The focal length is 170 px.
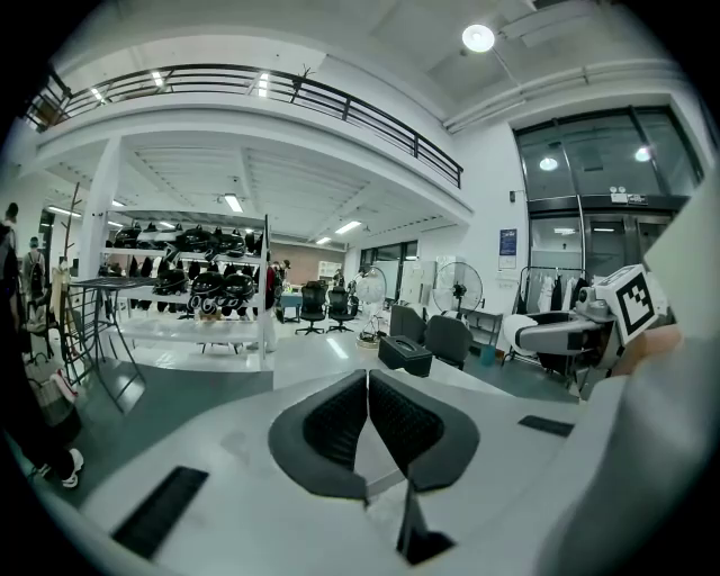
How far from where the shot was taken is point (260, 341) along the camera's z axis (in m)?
1.49

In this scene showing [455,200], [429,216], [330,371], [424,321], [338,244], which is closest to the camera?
[330,371]

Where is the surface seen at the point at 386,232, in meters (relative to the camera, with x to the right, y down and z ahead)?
(0.674, -1.621, 4.740)

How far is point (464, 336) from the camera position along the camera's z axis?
1.26 meters

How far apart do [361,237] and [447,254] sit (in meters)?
2.51

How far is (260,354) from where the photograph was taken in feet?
4.92

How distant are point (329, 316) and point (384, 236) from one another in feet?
9.01

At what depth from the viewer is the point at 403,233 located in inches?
168.86

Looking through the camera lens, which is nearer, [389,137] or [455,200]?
[389,137]

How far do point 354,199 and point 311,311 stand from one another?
7.839 ft

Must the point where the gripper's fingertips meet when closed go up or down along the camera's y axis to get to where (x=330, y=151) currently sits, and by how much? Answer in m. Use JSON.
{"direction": "up", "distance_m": 1.504}

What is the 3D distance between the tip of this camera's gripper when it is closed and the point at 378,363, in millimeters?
604

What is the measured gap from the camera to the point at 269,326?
2152mm

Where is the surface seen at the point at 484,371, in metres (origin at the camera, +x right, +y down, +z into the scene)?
(1.617, 1.114, 1.859)

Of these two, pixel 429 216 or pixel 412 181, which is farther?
pixel 429 216

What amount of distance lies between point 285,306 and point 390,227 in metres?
3.34

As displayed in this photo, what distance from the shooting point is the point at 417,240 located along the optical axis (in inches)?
163.92

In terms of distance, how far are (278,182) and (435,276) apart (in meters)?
3.33

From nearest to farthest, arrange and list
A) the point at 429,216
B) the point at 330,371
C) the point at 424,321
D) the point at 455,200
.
1. the point at 330,371
2. the point at 424,321
3. the point at 455,200
4. the point at 429,216

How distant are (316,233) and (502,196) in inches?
176.52

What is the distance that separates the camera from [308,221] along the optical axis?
4.28m

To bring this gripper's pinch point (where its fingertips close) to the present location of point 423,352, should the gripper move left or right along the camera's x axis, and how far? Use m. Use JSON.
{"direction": "right", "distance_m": 0.209}

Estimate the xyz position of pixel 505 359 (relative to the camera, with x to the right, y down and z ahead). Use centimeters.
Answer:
(227.8, 113.6, 213.6)

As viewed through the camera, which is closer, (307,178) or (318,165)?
(318,165)

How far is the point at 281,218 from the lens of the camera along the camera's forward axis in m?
4.11

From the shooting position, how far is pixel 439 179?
86.24 inches

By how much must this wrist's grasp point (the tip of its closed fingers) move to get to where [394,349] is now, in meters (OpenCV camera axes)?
(0.107, 0.171, 0.492)
